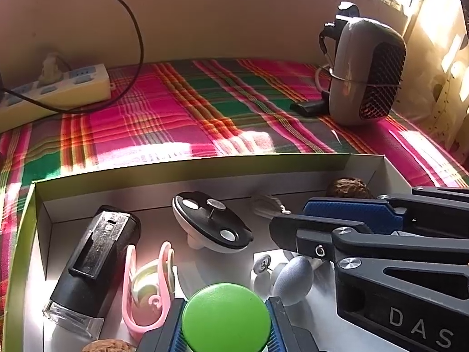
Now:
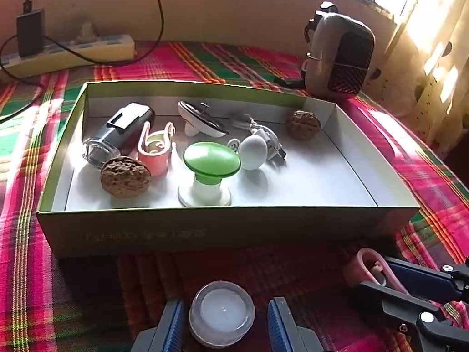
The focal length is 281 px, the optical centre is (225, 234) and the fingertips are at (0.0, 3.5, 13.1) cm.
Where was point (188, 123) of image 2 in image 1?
[191, 237]
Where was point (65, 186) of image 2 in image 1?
out of view
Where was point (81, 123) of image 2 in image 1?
[39, 247]
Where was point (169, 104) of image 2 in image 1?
[160, 194]
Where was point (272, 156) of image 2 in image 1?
[316, 267]
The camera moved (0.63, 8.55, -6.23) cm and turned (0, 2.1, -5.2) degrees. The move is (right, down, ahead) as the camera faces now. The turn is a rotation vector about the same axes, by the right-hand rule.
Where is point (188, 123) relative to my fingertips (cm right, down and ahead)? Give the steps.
In image 1: (191, 237)
Lens distortion: small
With the camera's turn undone = (191, 237) rotated by (0, -2.1, 5.2) degrees = (180, 233)
Shift in y = 233 - 123 = 110 px
Pixels from centre = 233 - 234 = -1 px
Depth = (focal length × move down - pixels from centre × move ahead) / shift = (281 × 8.55 - (-1) × (-6.23)) / 110 = (2402.55 - 6.23) / 110 = 2396.32 / 110 = 21.8 cm
Right of the camera ≈ -3.0 cm
Down from the camera ≈ -9.1 cm
From the fingertips = (right, down, depth) - fingertips = (-3.0, -9.1, 21.8) - (0.0, 3.5, 13.1) = (-3.0, -12.6, 8.7) cm
Between the fingers? no
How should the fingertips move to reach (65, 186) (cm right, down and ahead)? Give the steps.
In image 1: out of view, so can't triangulate
Depth by eye ≈ 14.9 cm
Right of the camera ≈ -9.7 cm
Down from the camera ≈ -2.9 cm
From the fingertips = (right, down, depth) - fingertips = (-9.7, -2.9, 14.9) - (0.0, 3.5, 13.1) = (-9.7, -6.4, 1.8) cm
Between the fingers? no
